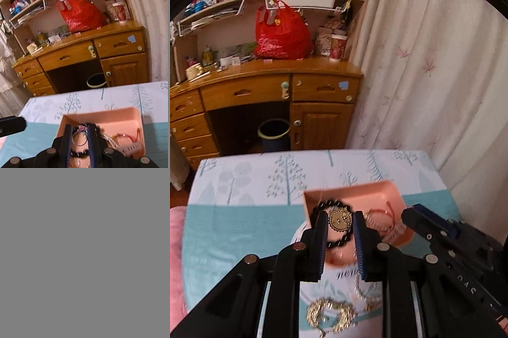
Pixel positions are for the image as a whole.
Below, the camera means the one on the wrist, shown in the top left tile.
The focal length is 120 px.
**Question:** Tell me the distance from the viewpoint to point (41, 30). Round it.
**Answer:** about 52 inches

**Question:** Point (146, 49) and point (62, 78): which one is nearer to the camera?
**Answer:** point (146, 49)

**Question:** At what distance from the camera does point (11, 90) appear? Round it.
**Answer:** about 45 inches

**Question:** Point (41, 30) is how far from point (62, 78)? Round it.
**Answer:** about 27 inches

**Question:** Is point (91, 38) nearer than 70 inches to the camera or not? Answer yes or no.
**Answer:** yes

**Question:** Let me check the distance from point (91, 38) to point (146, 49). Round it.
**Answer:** about 15 inches

